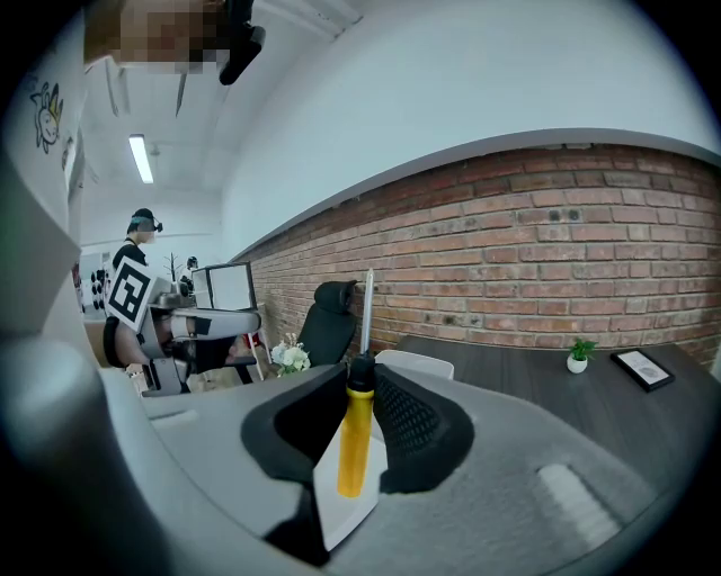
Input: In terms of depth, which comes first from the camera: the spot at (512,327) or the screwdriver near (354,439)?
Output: screwdriver near (354,439)
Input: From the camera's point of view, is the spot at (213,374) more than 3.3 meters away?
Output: nope
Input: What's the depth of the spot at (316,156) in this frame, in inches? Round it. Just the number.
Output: 30
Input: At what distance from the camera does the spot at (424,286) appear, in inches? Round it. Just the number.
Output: 26
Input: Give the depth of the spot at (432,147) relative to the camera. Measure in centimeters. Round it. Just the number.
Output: 42
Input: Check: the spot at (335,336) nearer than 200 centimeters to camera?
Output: yep
